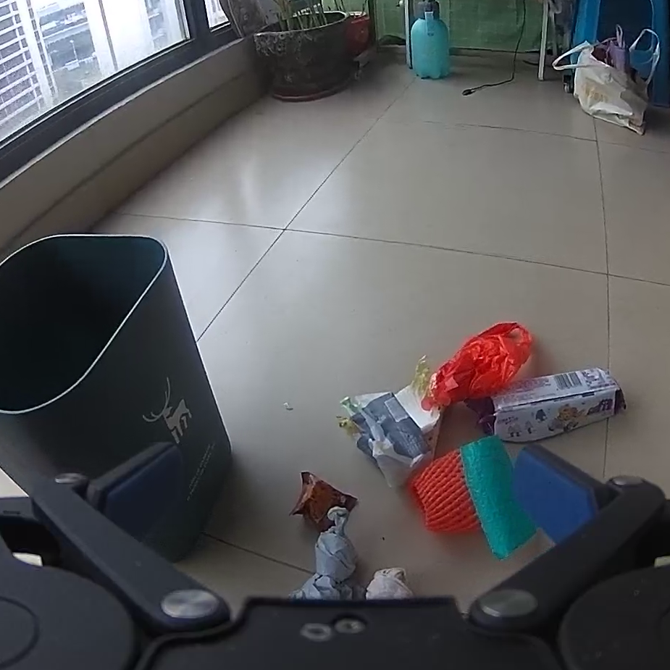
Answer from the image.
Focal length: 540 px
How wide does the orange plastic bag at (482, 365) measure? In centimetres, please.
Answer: 6.9 centimetres
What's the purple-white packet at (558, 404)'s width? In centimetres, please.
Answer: 7.3 centimetres
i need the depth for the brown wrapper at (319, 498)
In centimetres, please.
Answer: 55.2 centimetres
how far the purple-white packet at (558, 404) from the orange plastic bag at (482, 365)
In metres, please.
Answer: 0.103 metres
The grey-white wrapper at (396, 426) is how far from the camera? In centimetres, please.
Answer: 58.5 centimetres
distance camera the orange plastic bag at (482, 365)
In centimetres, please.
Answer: 63.5 centimetres
